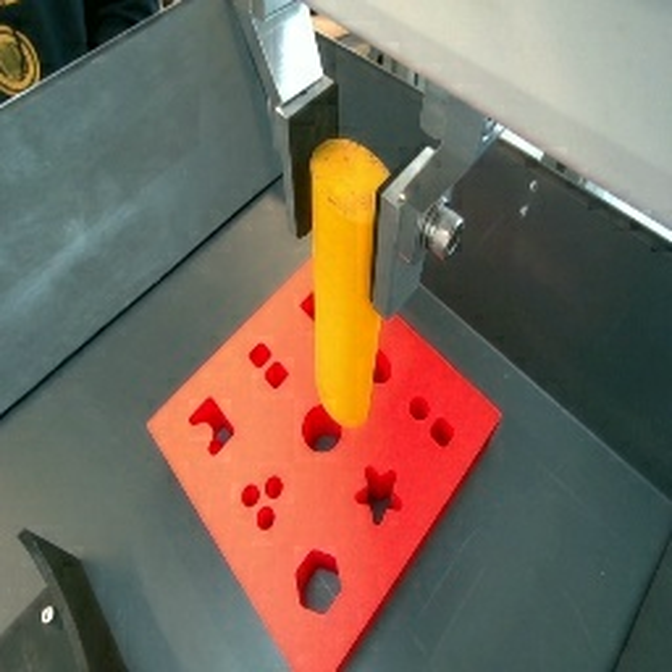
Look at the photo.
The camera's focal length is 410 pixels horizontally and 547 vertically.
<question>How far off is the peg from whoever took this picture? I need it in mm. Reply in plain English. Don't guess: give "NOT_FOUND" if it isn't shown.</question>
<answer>The camera is separated from the peg by 155 millimetres.</answer>
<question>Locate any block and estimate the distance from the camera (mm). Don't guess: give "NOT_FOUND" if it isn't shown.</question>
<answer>(452,434), 359 millimetres</answer>
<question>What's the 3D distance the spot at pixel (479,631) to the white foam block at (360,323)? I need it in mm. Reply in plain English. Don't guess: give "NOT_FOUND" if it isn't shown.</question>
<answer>NOT_FOUND</answer>
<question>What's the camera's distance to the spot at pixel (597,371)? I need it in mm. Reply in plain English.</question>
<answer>The estimated depth of the spot at pixel (597,371) from the camera is 375 millimetres.</answer>
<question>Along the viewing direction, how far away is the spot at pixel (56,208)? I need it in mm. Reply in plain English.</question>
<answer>The distance between the lens and the spot at pixel (56,208) is 471 millimetres.</answer>
